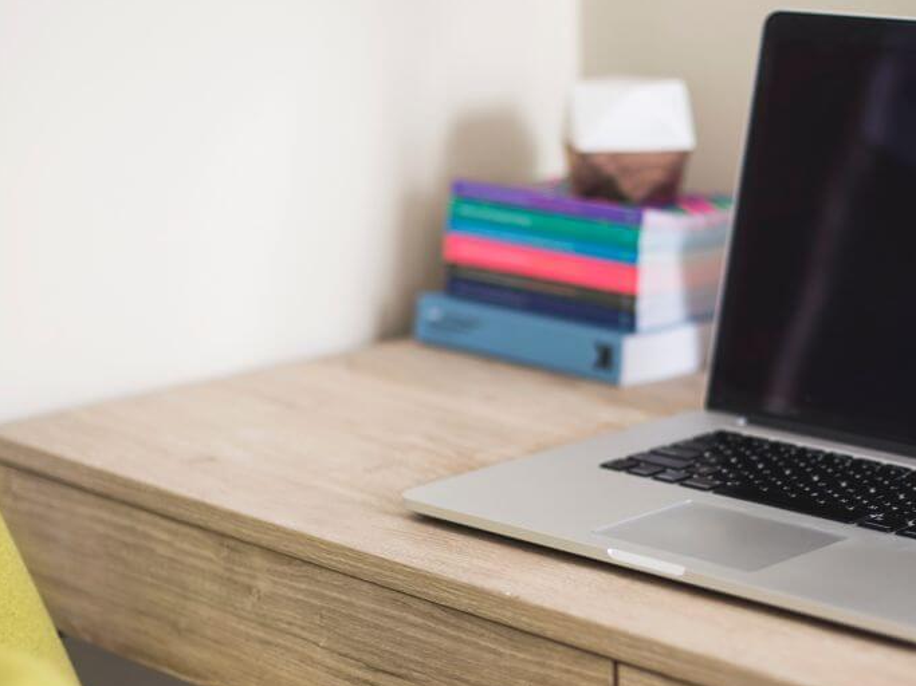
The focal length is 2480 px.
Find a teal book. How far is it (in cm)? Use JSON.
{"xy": [562, 340], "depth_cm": 157.6}
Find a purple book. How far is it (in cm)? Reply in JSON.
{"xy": [601, 211], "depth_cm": 156.9}
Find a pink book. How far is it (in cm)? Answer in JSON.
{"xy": [582, 267], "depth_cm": 158.3}
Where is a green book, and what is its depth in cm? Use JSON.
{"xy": [545, 224], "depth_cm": 159.7}
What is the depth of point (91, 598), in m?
1.44
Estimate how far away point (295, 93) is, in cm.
159.4
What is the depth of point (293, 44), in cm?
158.4
